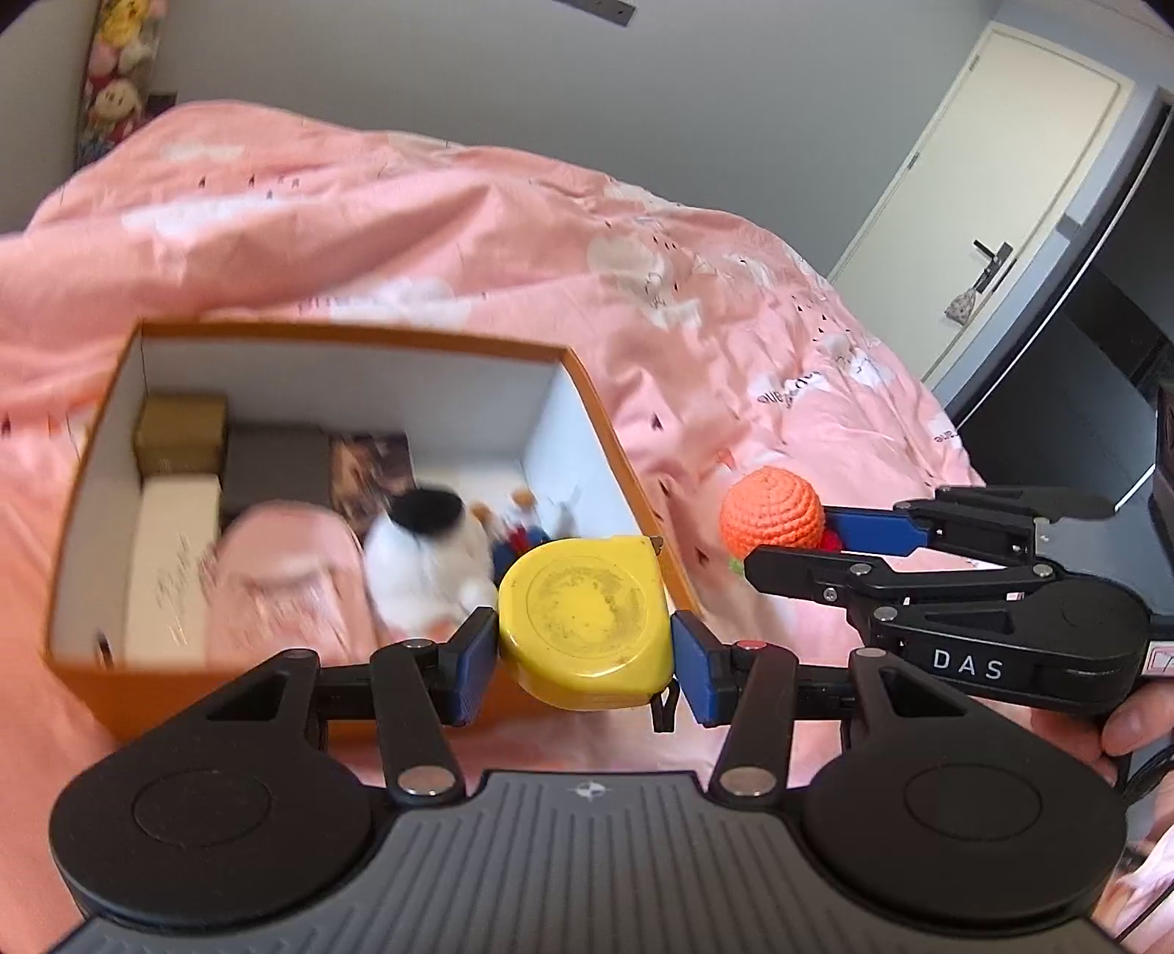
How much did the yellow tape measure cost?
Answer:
I can't tell the price of the tape measure from the photo.
Next, the distance between the white box at (166, 557) and the yellow tape measure at (585, 623). [cm]
Answer:
25.4 cm
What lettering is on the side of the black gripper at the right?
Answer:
The letters DAS
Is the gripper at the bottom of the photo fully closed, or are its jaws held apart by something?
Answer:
Its jaws are held partly open around an object.
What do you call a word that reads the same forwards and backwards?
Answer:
A word that reads the same both ways is called a palindrome.
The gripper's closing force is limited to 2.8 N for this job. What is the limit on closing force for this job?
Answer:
2.8 N
